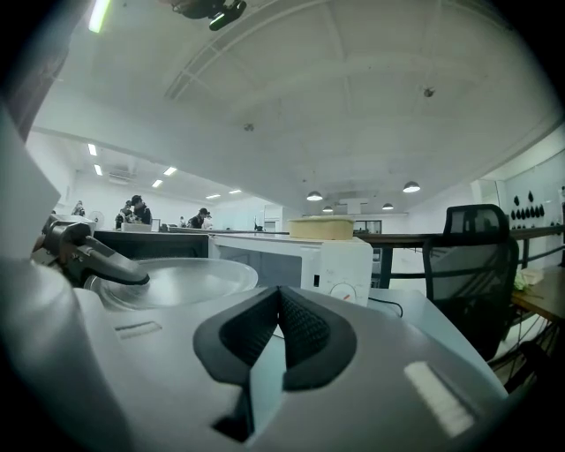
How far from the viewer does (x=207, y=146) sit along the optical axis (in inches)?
98.22

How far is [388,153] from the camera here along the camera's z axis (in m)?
2.738

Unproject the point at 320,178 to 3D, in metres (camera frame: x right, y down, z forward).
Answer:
(1.368, -1.577, 4.377)

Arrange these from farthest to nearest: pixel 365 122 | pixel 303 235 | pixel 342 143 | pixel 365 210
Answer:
pixel 365 210
pixel 342 143
pixel 365 122
pixel 303 235

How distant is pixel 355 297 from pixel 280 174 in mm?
4127

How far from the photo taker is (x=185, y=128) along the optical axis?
202.3 centimetres

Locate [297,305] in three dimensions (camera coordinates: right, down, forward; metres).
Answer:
(0.011, 0.053, 0.081)

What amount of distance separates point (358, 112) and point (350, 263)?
11.067 feet

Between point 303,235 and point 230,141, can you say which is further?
point 230,141

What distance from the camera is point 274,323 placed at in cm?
9.5

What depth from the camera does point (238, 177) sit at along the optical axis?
333.7cm

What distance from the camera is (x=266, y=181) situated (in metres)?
3.898

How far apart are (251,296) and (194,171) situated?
3.372m

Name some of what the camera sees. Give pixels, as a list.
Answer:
- black office chair [468, 266]
- plate [177, 278]

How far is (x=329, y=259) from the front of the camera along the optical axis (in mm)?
228

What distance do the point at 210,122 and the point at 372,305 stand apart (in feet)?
11.806

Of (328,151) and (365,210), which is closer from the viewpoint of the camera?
(328,151)

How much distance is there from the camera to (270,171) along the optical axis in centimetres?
375.2
